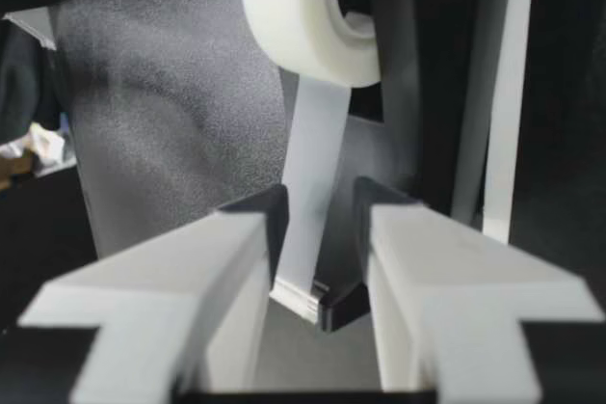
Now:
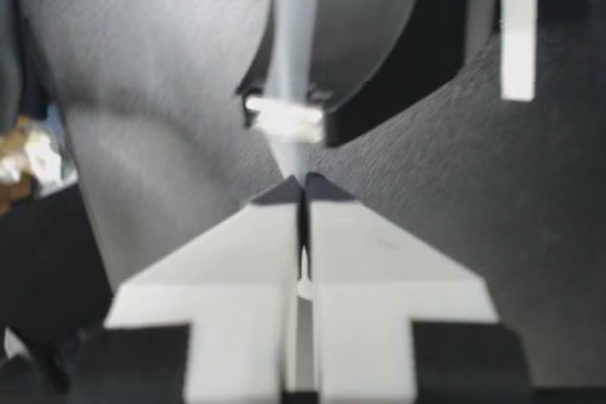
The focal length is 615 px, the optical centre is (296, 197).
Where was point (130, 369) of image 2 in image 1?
on the gripper
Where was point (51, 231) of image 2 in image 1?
[51, 212]
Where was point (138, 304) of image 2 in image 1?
on the gripper
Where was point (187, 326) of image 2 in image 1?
on the gripper
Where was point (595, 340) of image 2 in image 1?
out of view
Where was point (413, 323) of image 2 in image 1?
on the gripper
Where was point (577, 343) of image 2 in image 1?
out of view
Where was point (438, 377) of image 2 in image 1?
on the gripper
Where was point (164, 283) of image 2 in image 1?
on the gripper
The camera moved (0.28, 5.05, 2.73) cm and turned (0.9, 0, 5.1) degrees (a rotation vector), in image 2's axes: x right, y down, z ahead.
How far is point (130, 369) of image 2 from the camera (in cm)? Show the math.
In image 1: it moves with the camera, so can't triangulate
Depth by eye ≈ 5.8 cm
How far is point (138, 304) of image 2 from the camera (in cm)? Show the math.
In image 1: it moves with the camera, so can't triangulate
Depth by eye ≈ 6.6 cm
